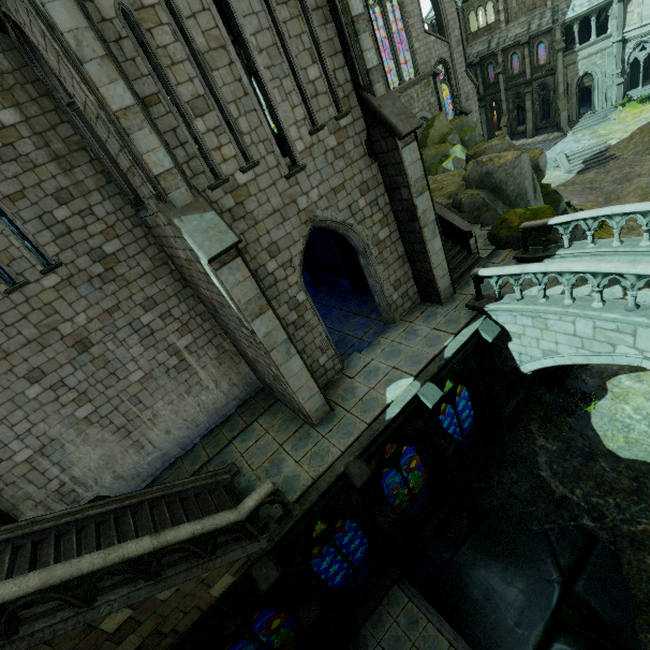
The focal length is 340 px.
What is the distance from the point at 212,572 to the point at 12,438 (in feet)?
23.4

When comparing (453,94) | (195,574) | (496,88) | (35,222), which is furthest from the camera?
(496,88)

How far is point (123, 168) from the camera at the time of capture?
803cm

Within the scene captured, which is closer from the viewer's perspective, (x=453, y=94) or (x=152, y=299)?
(x=152, y=299)

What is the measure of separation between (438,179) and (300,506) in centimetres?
2071

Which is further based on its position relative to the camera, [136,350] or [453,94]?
[453,94]

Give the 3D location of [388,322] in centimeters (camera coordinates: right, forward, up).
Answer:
(246, 1333, 10)

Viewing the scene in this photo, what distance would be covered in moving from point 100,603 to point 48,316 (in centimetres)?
743

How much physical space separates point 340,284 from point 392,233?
5785 mm

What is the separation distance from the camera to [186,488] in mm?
9512

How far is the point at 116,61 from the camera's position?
6.63 m

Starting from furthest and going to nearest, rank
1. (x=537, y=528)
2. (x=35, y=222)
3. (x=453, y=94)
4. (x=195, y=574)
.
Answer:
(x=453, y=94) → (x=537, y=528) → (x=35, y=222) → (x=195, y=574)

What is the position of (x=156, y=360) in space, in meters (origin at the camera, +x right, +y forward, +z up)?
(-5.62, 11.32, -1.20)

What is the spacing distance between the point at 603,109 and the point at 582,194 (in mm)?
15336

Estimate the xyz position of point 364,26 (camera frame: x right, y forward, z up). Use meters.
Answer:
(1.04, 9.31, 7.95)

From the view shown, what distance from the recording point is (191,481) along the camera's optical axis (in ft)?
32.4

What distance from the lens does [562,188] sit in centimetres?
2887

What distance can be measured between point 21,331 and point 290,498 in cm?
870

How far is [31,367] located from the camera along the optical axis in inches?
379

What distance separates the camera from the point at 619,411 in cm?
1345

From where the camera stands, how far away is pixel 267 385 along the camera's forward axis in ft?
41.4

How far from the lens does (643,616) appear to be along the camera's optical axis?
9290 mm

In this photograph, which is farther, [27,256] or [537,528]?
[537,528]
